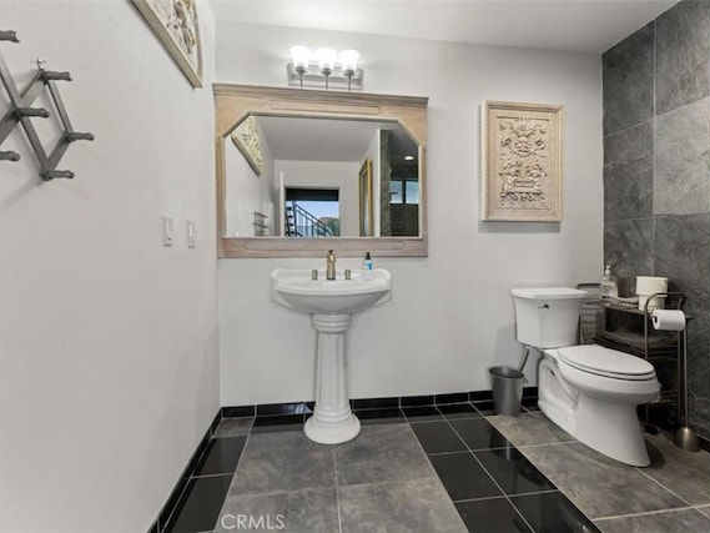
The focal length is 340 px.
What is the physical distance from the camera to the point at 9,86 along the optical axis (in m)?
0.61

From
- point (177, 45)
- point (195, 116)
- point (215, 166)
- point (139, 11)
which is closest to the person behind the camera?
point (139, 11)

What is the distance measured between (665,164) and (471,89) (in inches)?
48.0

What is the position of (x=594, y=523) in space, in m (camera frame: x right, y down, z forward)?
(0.89, 0.96, 1.24)

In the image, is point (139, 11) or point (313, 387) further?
point (313, 387)

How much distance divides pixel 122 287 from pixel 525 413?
225 centimetres

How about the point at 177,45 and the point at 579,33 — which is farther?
the point at 579,33

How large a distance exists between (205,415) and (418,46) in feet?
8.28

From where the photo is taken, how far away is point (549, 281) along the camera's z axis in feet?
7.52

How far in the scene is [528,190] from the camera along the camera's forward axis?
224 cm

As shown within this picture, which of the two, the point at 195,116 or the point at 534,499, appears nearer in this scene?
the point at 534,499

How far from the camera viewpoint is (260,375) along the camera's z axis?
82.5 inches

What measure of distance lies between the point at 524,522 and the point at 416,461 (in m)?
0.51

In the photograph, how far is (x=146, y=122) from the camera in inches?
45.9

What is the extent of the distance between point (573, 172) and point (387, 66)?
1463 mm

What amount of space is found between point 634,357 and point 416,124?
69.9 inches

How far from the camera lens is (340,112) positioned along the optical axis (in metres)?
2.07

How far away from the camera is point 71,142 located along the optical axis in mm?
782

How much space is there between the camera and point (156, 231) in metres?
1.23

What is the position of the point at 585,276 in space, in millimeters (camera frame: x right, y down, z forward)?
(1619, 70, 2333)

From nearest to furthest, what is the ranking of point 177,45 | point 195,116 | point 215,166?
point 177,45 → point 195,116 → point 215,166

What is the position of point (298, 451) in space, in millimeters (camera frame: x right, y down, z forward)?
(-287, 948, 1726)

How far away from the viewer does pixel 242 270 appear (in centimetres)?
206
